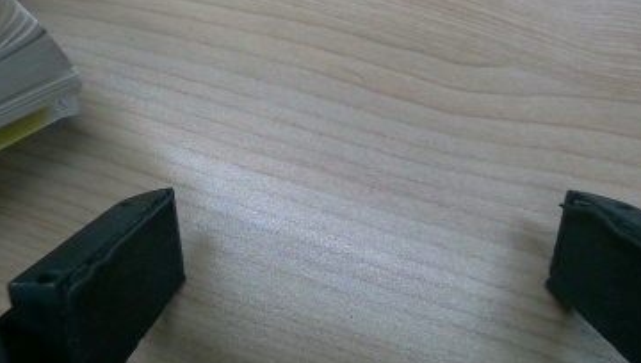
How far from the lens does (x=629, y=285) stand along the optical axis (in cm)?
6.4

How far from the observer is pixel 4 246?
102 mm

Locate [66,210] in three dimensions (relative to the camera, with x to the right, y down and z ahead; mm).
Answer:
(-68, 8, 105)

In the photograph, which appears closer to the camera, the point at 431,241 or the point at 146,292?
the point at 146,292

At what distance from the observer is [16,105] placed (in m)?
0.079

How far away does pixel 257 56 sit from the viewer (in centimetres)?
12.2

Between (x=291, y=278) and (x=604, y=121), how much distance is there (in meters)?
0.100

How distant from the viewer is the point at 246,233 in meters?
0.101

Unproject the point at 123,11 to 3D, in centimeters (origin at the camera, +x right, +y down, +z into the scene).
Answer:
(-6.6, -5.7, 13.1)

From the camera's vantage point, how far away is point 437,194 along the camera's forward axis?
0.103 meters

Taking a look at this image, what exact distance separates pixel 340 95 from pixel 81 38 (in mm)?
88

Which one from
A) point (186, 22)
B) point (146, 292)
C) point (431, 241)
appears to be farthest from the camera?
point (186, 22)

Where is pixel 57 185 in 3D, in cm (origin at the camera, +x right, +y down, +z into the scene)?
(-7.2, 0.1, 10.8)

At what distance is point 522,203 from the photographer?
4.00 inches

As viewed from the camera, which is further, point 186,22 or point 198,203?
point 186,22

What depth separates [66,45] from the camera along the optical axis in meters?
0.126

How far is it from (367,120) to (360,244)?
3.7 cm

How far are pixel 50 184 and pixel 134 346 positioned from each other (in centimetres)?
6.3

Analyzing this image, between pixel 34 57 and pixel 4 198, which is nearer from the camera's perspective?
pixel 34 57

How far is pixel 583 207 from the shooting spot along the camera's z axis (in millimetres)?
73

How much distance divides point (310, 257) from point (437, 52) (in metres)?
0.075

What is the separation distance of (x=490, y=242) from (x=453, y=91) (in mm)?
46

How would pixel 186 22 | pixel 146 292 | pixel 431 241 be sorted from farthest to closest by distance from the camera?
pixel 186 22 > pixel 431 241 > pixel 146 292
